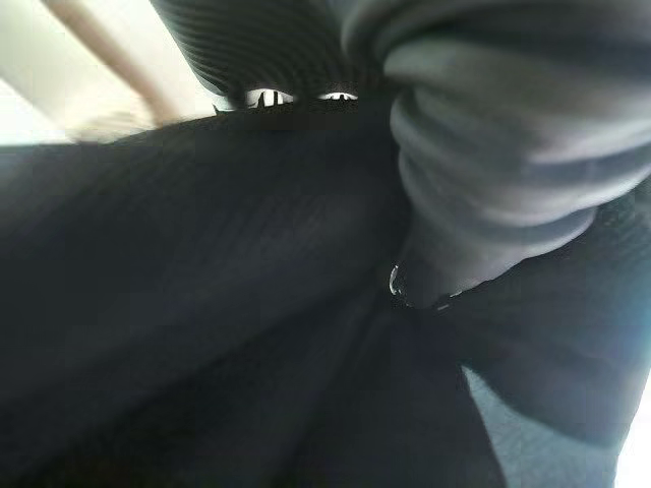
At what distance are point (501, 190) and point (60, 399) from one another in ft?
0.28

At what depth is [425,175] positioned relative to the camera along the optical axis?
0.07 metres

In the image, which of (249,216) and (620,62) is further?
(249,216)

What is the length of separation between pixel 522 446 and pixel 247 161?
9.2cm

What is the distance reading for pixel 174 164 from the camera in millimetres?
63

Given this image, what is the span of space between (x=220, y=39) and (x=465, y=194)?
6.0 centimetres

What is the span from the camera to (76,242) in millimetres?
54

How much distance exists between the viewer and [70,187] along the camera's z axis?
0.179 feet

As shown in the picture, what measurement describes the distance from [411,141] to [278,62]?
0.03 metres

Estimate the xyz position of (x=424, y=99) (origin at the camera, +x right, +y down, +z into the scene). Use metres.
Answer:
(0.016, -0.030, 0.059)

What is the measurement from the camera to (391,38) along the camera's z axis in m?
0.06

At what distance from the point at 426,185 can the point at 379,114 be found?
0.069ft

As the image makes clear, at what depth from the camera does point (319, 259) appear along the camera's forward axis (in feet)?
0.24

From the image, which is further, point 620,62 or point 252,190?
point 252,190

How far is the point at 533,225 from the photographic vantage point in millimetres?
65

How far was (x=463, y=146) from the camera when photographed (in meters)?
0.06

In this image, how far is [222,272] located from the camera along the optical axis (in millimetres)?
63

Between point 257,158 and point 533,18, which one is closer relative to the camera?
point 533,18

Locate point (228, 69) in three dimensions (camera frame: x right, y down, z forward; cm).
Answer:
(-2.5, -4.4, 7.3)

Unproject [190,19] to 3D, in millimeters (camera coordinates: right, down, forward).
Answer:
(-28, -47, 61)

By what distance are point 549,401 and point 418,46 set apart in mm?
86
